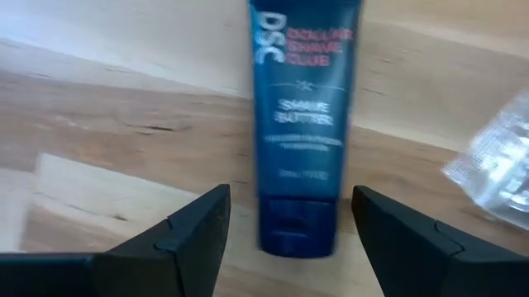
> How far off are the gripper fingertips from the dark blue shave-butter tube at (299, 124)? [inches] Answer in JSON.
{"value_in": 1.3}
